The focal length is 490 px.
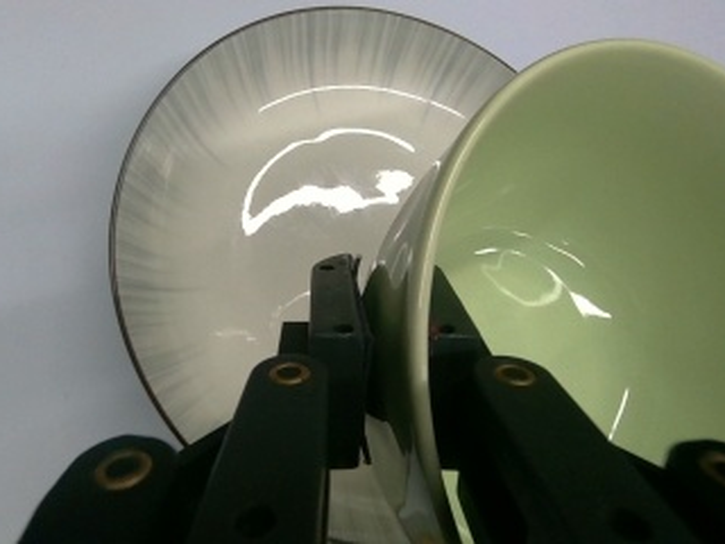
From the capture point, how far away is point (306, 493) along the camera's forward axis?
5.1 centimetres

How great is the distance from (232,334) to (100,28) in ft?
0.408

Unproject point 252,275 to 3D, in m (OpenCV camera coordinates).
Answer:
(-0.037, 0.001, 0.164)

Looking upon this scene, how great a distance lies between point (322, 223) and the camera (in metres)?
0.179

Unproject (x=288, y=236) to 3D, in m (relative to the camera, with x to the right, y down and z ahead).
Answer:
(-0.026, -0.012, 0.173)

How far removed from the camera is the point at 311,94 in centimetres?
18.6

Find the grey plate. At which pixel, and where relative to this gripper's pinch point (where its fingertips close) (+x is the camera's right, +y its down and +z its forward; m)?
(216, 227), offset (-0.050, -0.022, 0.048)

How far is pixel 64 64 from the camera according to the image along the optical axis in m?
0.165

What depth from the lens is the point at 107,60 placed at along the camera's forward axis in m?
0.172

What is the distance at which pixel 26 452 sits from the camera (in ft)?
0.436

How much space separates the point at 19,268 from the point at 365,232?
11.5 cm

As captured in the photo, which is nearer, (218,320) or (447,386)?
(447,386)

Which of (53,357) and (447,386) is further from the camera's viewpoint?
(53,357)

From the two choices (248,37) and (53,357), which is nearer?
(53,357)

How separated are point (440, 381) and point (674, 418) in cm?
11.1

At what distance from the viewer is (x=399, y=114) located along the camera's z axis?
200 millimetres

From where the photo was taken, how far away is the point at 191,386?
0.457 ft

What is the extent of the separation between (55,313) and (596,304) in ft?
0.571
